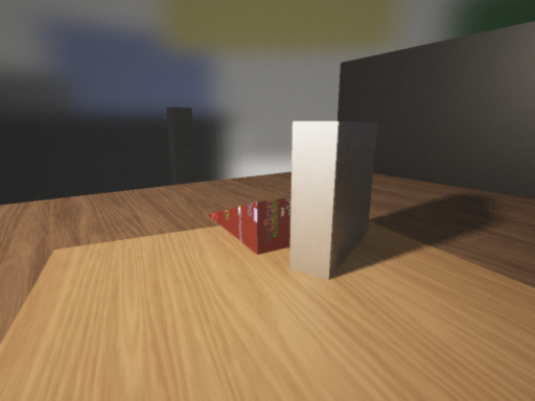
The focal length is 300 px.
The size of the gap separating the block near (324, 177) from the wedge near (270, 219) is 23 millimeters.
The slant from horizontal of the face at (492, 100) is 90 deg.
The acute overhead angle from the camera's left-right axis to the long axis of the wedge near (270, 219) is 60 deg.
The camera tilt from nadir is 75 deg.
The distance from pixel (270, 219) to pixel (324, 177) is 90 millimeters.
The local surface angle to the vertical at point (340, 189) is 0 deg.
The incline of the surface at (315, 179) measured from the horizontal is 90 deg.
